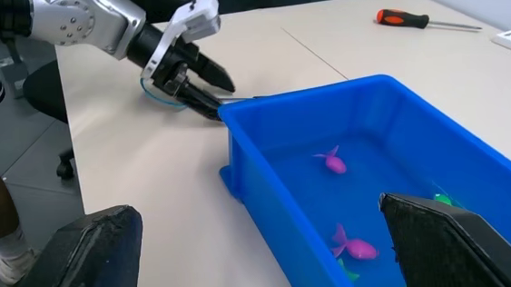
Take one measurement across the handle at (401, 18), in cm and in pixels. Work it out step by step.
Actual size ~ 9.8 cm
Opposite edges: (377, 16), (428, 21)
Size in the image = sqrt((428 - 377)**2 + (21 - 16)**2) = 51 px
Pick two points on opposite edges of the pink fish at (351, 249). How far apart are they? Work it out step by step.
Actual size ~ 3.3 cm
Opposite edges: (333, 237), (366, 259)
Size in the image = sqrt((366 - 333)**2 + (259 - 237)**2) = 40 px
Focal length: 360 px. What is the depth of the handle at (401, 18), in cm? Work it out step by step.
Depth = focal length * actual size / size in the image = 360 * 9.8 / 51 = 69.2 cm
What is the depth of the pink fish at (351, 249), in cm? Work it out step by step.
Depth = focal length * actual size / size in the image = 360 * 3.3 / 40 = 29.7 cm
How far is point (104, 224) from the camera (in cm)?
7.6
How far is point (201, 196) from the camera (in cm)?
35.7
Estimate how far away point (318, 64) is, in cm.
56.2
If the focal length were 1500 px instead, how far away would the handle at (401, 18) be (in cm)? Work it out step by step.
Depth = focal length * actual size / size in the image = 1500 * 9.8 / 51 = 288.2 cm
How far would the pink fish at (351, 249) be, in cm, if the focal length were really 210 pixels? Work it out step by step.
Depth = focal length * actual size / size in the image = 210 * 3.3 / 40 = 17.3 cm
